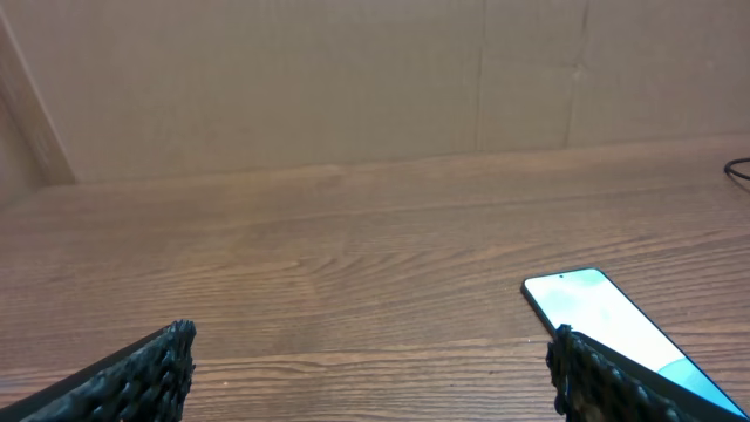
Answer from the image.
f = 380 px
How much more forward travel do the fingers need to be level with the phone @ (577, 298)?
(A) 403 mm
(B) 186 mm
B
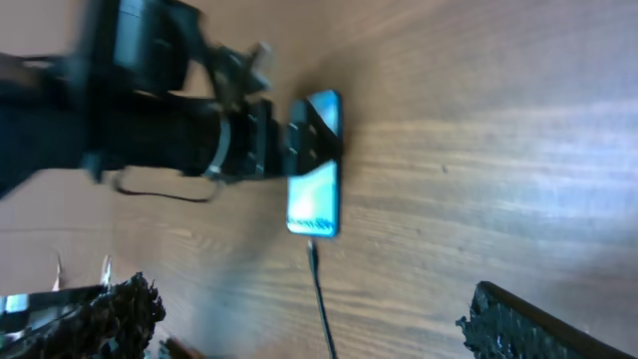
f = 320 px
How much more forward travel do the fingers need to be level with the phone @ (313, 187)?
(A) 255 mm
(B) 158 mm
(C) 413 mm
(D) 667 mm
A
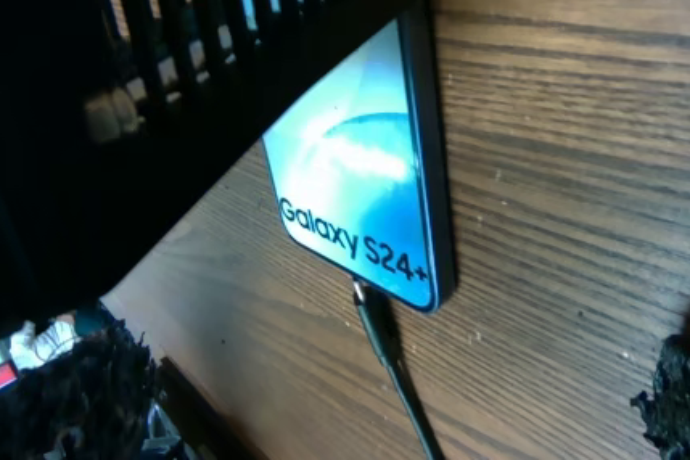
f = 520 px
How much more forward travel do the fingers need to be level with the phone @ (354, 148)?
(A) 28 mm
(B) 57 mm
B
